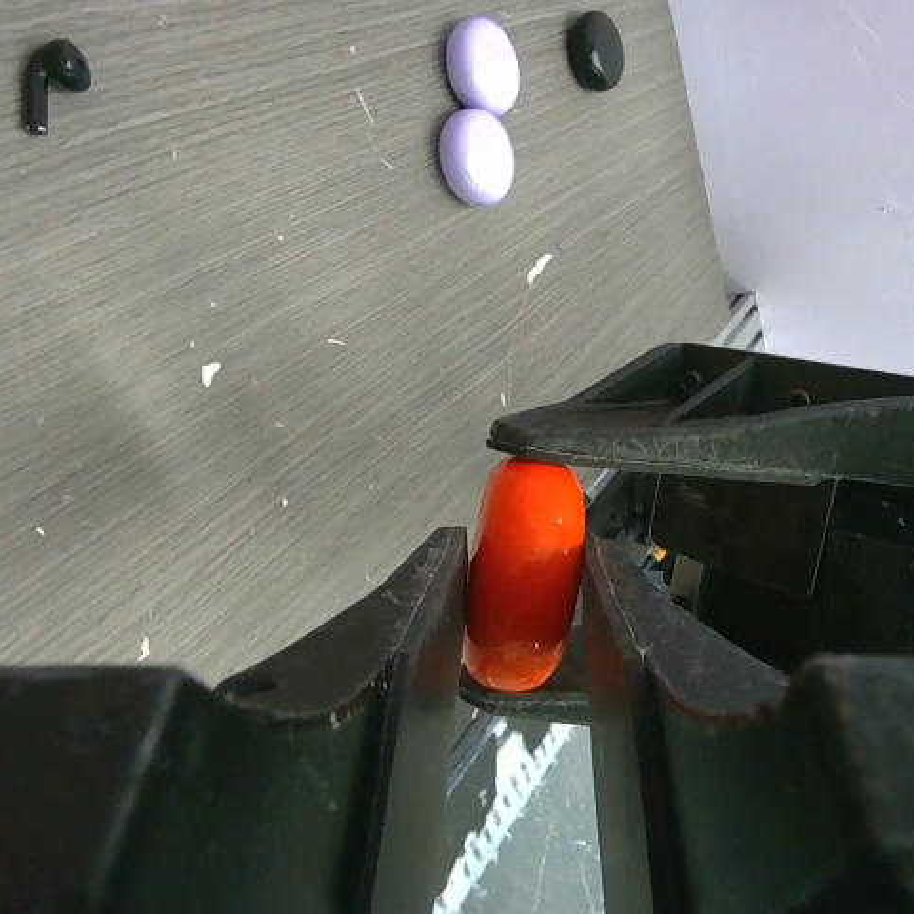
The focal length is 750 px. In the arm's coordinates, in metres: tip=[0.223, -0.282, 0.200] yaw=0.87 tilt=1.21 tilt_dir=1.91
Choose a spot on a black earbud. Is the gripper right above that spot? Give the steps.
Black earbud: pixel (56, 61)
Spot straight below the gripper: (98, 520)
Error right in the image ≈ -0.027 m
Error up in the image ≈ 0.148 m
Image right, in the arm's axes = (cos(yaw), sin(yaw)) = (cos(0.87), sin(0.87)) = (0.645, 0.764)
Image up, in the arm's axes = (-sin(yaw), cos(yaw)) = (-0.764, 0.645)
Move = error right × image right + error up × image up = -0.027 × (0.645, 0.764) + 0.148 × (-0.764, 0.645) = (-0.130, 0.075) m
Target = tip + move = (0.223, -0.282) + (-0.130, 0.075) = (0.093, -0.207) m
Distance to move = √((-0.130)² + 0.075²) = 0.150 m
Lined up (within 0.02 m)? 0.150 ≥ 0.02, so no
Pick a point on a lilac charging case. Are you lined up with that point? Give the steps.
Lilac charging case: pixel (482, 61)
Spot straight below the gripper: (98, 520)
Error right in the image ≈ 0.166 m
Error up in the image ≈ 0.238 m
Image right, in the arm's axes = (cos(yaw), sin(yaw)) = (cos(0.87), sin(0.87)) = (0.645, 0.764)
Image up, in the arm's axes = (-sin(yaw), cos(yaw)) = (-0.764, 0.645)
Move = error right × image right + error up × image up = 0.166 × (0.645, 0.764) + 0.238 × (-0.764, 0.645) = (-0.075, 0.280) m
Target = tip + move = (0.223, -0.282) + (-0.075, 0.280) = (0.148, -0.002) m
Distance to move = √((-0.075)² + 0.280²) = 0.290 m
Lined up (within 0.02 m)? 0.290 ≥ 0.02, so no
